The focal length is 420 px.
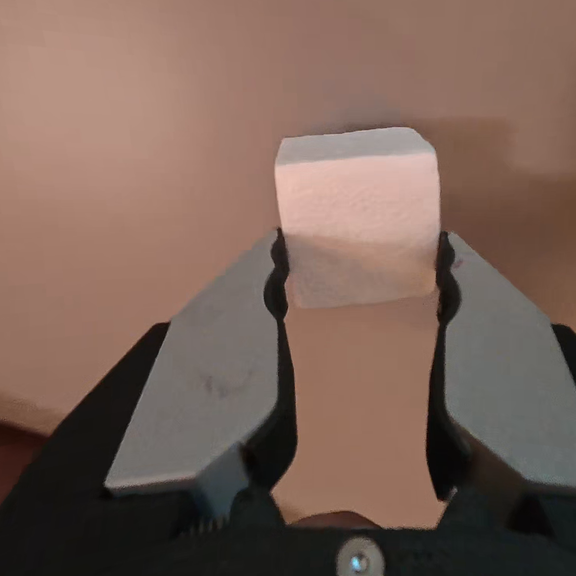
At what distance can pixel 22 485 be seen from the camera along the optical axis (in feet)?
0.233

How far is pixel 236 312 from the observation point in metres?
0.099

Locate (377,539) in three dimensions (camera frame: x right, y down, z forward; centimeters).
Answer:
(1.2, 3.1, 5.2)

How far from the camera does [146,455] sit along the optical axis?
72 mm

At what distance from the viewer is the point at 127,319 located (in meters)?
0.259

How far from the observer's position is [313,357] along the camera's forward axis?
0.832 ft

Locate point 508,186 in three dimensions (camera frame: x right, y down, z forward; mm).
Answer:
(111, -51, 189)

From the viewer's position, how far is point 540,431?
64mm

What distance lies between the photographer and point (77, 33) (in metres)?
0.192

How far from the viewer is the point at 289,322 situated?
0.803 feet

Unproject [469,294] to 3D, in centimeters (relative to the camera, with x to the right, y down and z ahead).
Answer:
(4.4, 0.1, 9.4)

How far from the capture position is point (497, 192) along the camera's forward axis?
19.2 centimetres
